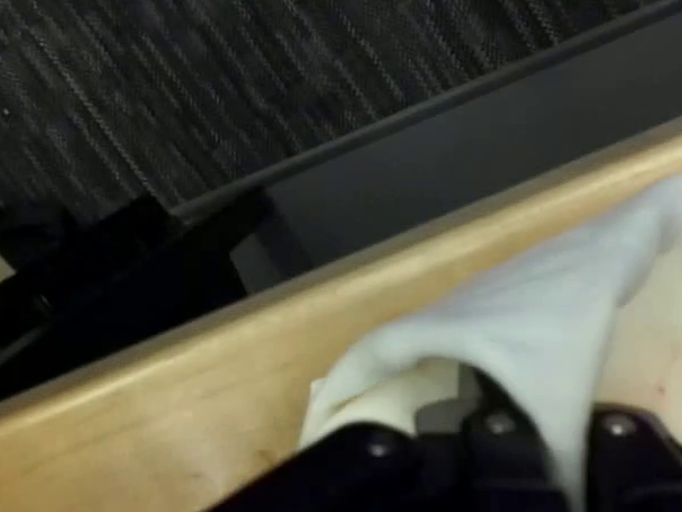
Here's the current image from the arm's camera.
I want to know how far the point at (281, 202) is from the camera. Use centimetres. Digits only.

126.2

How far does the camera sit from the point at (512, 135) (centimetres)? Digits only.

118.1

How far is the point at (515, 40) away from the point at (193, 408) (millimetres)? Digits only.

988

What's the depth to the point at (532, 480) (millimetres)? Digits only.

104

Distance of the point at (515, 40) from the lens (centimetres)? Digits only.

115.6

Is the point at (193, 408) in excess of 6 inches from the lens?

yes

